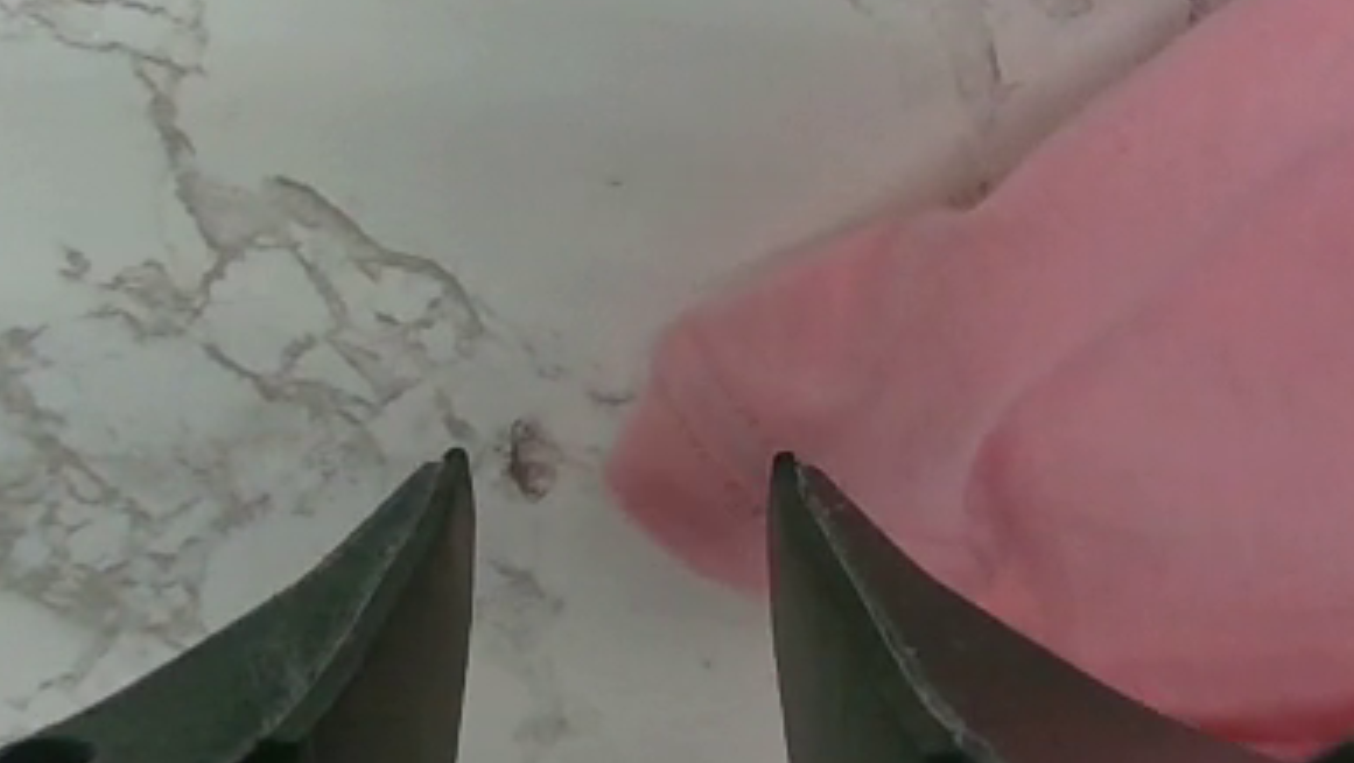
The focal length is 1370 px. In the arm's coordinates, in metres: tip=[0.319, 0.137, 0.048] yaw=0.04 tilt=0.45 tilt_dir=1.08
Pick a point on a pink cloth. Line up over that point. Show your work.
Pink cloth: pixel (1327, 393)
Where the gripper would land: (549, 355)
Error right in the picture ≈ 0.103 m
Error up in the picture ≈ -0.007 m
Picture right, in the arm's axes = (cos(yaw), sin(yaw)) = (cos(0.04), sin(0.04)) = (0.999, 0.040)
Picture up, in the arm's axes = (-sin(yaw), cos(yaw)) = (-0.040, 0.999)
Move = error right × picture right + error up × picture up = 0.103 × (0.999, 0.040) + (-0.007) × (-0.040, 0.999) = (0.103, -0.003) m
Goal = tip + move = (0.319, 0.137) + (0.103, -0.003) = (0.422, 0.134) m
Distance to move = √(0.103² + (-0.003)²) = 0.103 m
Lined up already (within 0.02 m)? 0.103 ≥ 0.02, so no
